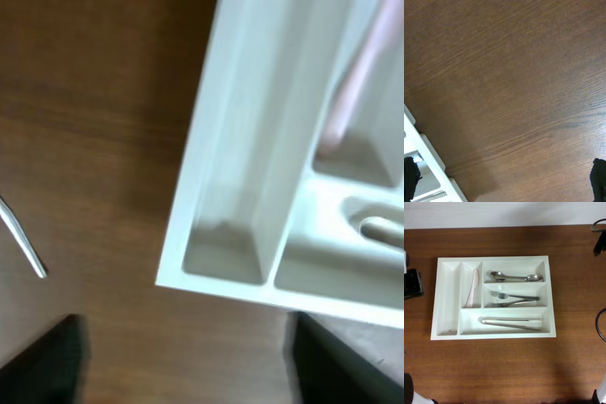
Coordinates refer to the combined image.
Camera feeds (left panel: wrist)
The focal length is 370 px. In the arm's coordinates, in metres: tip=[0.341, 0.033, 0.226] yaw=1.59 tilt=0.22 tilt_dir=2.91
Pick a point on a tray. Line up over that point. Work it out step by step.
Tray: pixel (215, 213)
Going straight down, the gripper lands at: (175, 188)
Gap right in the image ≈ 0.038 m
Gap up in the image ≈ -0.034 m
Image right, in the arm's axes = (cos(yaw), sin(yaw)) = (cos(1.59), sin(1.59)) = (-0.019, 1.000)
Image up, in the arm's axes = (-sin(yaw), cos(yaw)) = (-1.000, -0.019)
Move = gap right × image right + gap up × image up = 0.038 × (-0.019, 1.000) + (-0.034) × (-1.000, -0.019) = (0.033, 0.039) m
Target = tip + move = (0.341, 0.033) + (0.033, 0.039) = (0.374, 0.072) m
Length of the move = √(0.033² + 0.039²) = 0.051 m
Lined up to begin with (within 0.02 m)? 0.051 ≥ 0.02, so no
